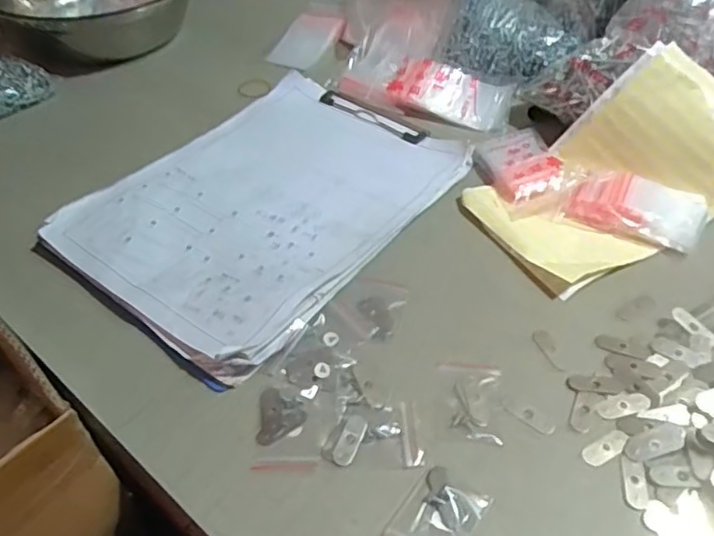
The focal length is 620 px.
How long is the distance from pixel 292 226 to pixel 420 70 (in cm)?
23.0

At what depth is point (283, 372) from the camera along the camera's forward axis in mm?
402

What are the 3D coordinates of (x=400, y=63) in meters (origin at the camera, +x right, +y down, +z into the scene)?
(0.042, -0.201, 0.617)

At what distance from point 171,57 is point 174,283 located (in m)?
0.354

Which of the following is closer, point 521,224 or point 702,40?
point 521,224

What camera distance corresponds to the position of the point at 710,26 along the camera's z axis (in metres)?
0.568

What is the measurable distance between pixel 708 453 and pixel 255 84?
0.495 m

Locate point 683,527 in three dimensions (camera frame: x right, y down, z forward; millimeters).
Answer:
(173, 138, 342)

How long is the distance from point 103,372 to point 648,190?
0.421 metres

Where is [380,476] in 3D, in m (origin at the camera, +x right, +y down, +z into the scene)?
(0.013, 0.118, 0.356)

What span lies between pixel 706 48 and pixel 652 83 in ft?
0.350

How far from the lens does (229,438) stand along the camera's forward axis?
0.372m

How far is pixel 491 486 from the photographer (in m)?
0.356

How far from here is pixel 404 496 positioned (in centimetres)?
34.8

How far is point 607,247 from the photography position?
48.5 cm

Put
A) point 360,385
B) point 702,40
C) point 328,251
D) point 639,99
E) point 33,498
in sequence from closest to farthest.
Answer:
1. point 33,498
2. point 360,385
3. point 328,251
4. point 639,99
5. point 702,40

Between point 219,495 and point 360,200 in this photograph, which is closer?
point 219,495

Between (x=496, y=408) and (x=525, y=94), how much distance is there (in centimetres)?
31.7

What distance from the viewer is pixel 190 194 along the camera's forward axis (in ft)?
1.637

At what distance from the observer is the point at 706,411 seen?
0.377m

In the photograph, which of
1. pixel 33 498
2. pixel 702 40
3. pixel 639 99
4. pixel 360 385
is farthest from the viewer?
pixel 702 40

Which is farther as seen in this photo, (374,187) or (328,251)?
(374,187)

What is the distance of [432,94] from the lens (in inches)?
23.31
